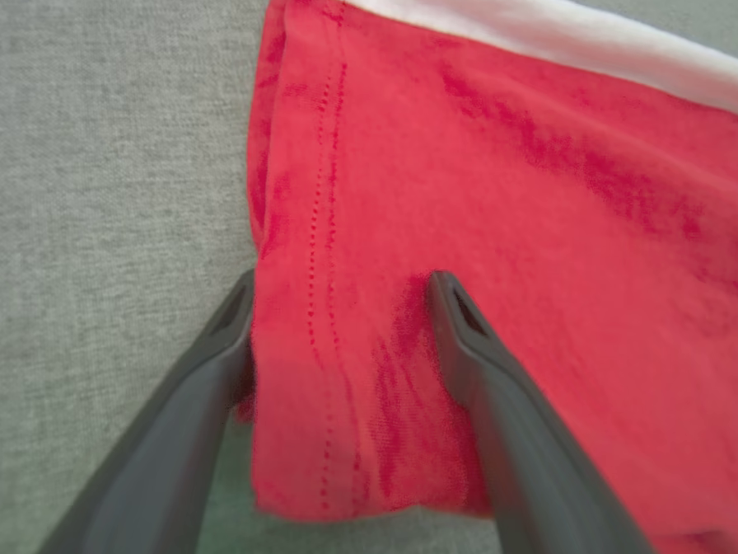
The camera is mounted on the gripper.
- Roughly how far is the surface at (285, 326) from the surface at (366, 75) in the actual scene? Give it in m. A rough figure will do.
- 0.08 m
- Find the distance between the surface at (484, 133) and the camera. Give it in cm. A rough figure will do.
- 13 cm
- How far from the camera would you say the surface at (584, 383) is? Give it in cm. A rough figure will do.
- 11 cm
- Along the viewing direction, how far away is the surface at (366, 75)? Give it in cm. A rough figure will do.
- 12 cm
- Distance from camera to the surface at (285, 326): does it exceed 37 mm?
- Yes
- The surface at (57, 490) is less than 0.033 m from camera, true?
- No
